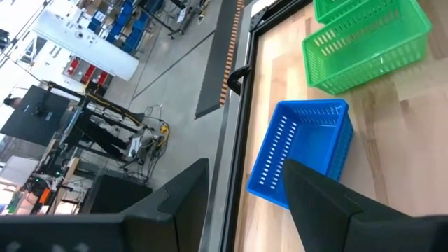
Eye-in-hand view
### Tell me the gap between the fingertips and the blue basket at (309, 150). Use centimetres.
28.2 centimetres.

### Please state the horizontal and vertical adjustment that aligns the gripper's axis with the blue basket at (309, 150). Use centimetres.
12.2 centimetres right, 10.2 centimetres down.

